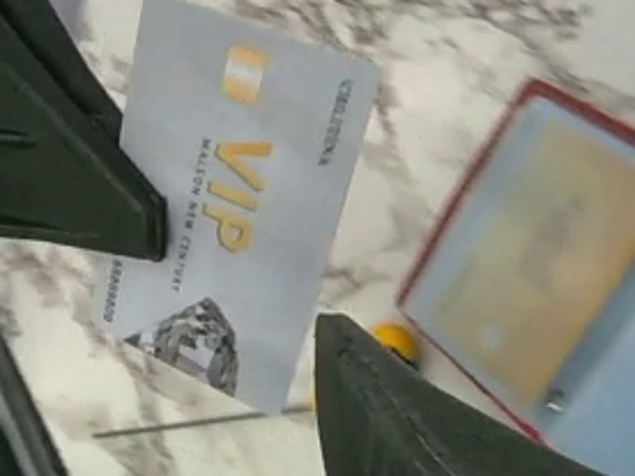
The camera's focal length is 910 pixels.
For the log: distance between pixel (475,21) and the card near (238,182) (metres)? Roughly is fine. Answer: 0.22 metres
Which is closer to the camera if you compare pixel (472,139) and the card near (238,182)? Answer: the card near (238,182)
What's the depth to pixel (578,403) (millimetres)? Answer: 301 millimetres
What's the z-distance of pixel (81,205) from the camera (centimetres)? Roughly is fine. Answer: 20 centimetres
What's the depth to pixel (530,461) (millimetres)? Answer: 89 millimetres
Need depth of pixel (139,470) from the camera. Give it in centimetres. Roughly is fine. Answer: 50 centimetres
